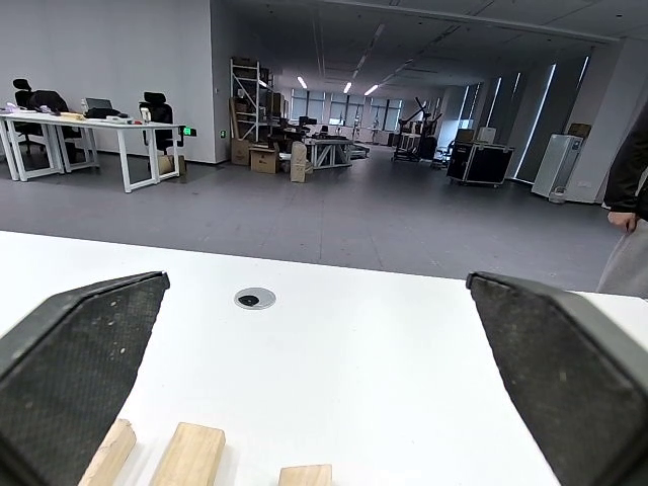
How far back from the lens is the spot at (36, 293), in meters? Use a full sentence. From the lens, the spot at (36, 293) is about 0.400 m away.
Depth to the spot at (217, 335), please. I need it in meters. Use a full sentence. Seen from the camera, the spot at (217, 335) lies at a depth of 0.356 m.
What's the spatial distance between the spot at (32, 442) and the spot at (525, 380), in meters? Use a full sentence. The vector from the spot at (32, 442) to the spot at (525, 380) has a length of 0.101 m.
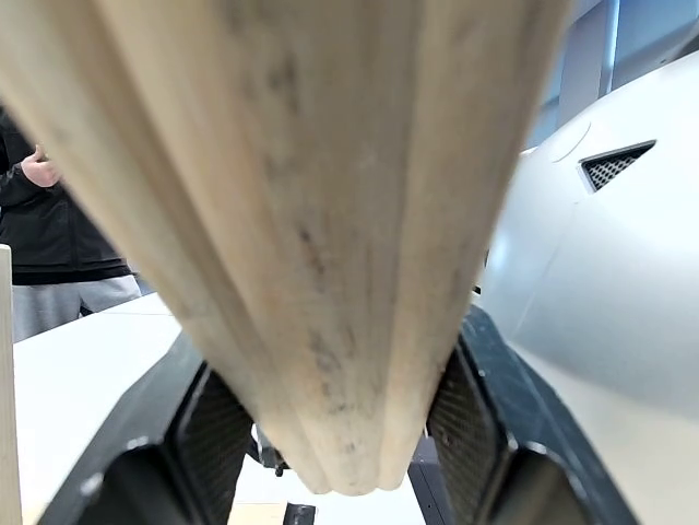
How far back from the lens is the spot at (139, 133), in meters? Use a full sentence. From the lens, the spot at (139, 133) is about 0.080 m away.
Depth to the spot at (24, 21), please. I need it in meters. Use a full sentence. Seen from the camera, the spot at (24, 21) lies at a depth of 0.074 m.
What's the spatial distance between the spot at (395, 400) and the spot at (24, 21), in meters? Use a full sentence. The vector from the spot at (395, 400) to the spot at (24, 21) has a length of 0.123 m.
